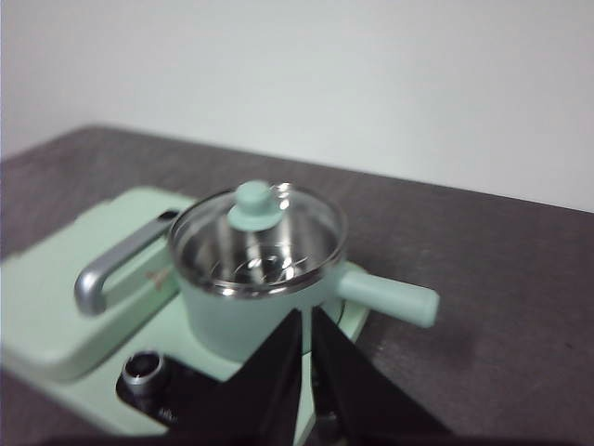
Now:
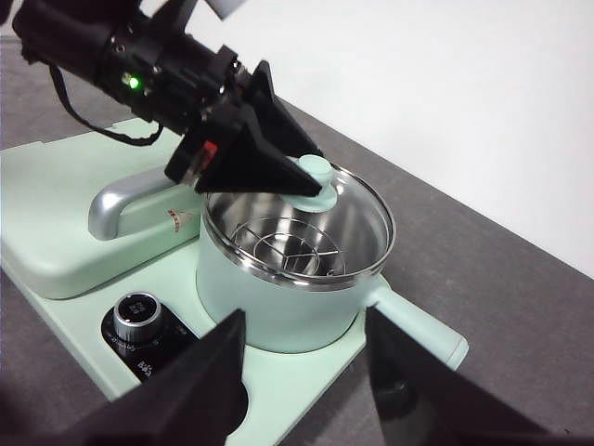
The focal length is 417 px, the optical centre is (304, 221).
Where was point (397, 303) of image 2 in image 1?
[368, 281]
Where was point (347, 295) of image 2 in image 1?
[323, 286]
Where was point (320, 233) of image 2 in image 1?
[286, 246]
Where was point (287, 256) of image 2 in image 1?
[265, 276]
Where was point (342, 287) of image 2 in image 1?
[315, 280]
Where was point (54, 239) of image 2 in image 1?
[51, 331]
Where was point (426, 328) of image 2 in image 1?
[397, 291]
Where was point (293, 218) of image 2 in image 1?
[258, 243]
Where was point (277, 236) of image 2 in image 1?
[251, 262]
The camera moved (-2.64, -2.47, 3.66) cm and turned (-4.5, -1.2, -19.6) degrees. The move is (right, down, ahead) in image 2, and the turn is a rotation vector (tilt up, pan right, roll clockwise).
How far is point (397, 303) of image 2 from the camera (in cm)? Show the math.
In image 1: (368, 281)
Lens distortion: small
With the camera's turn undone = (368, 281) rotated by (4.5, 1.2, 19.6) degrees = (358, 268)
Disparity in x = 358 - 397 = -39 px
Pixels from centre = 358 - 304 = 54 px
Depth = (focal length * move right - pixels from centre * move ahead) / disparity = (417 * (-2.64) - 54 * 3.66) / (-39) = (-1100.88 - 197.64) / (-39) = -1298.52 / (-39) = 33.3 cm
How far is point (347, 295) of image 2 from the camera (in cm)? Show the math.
In image 1: (323, 286)
Lens distortion: small
With the camera's turn undone = (323, 286) rotated by (4.5, 1.2, 19.6) degrees = (314, 257)
Disparity in y = 257 - 295 = -38 px
Pixels from centre = 257 - 221 = 36 px
Depth = (focal length * move down - pixels from centre * move ahead) / disparity = (417 * (-2.47) - 36 * 3.66) / (-38) = (-1029.99 - 131.76) / (-38) = -1161.75 / (-38) = 30.6 cm
